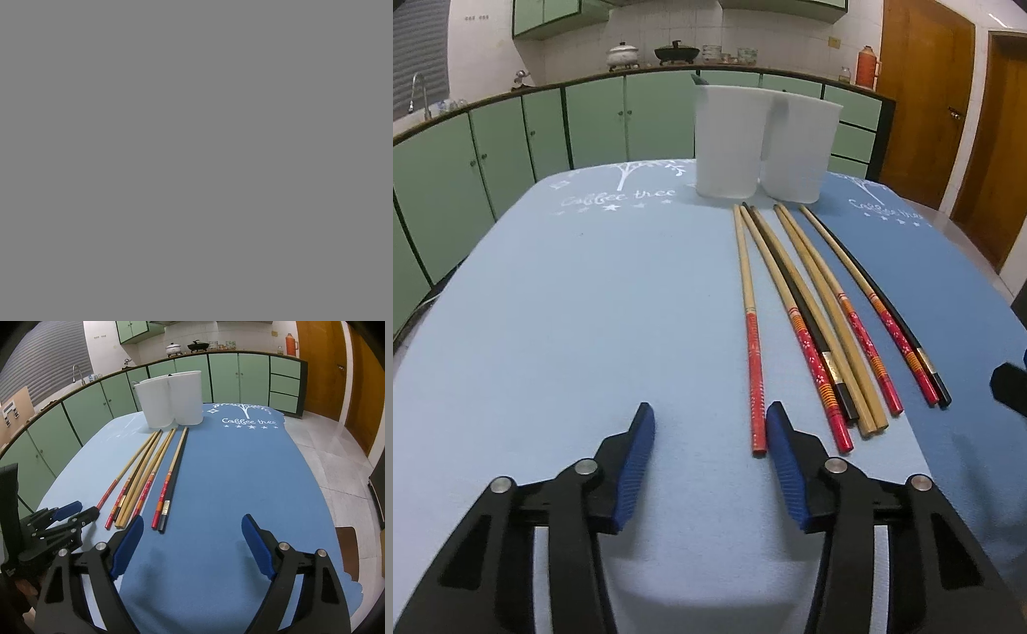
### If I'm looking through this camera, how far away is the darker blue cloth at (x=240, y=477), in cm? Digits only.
19.6

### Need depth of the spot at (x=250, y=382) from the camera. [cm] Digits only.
137.8

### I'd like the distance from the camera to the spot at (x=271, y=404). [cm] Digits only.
146.6

